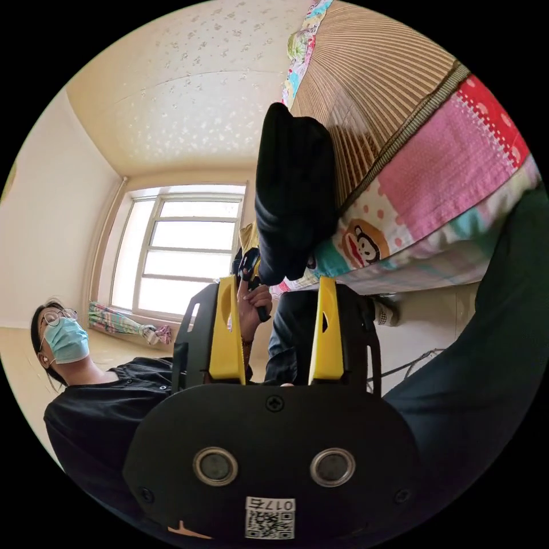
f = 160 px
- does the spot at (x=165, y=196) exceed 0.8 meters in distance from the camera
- Yes
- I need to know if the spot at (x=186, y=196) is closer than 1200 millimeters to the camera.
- No
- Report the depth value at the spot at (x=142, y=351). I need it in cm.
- That's 130.8 centimeters.
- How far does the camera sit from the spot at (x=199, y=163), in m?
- About 1.707 meters from the camera.
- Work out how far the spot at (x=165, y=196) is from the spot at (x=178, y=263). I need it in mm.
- Estimated: 1139 millimeters.
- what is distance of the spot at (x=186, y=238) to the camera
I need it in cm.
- Estimated at 190.7 centimeters.
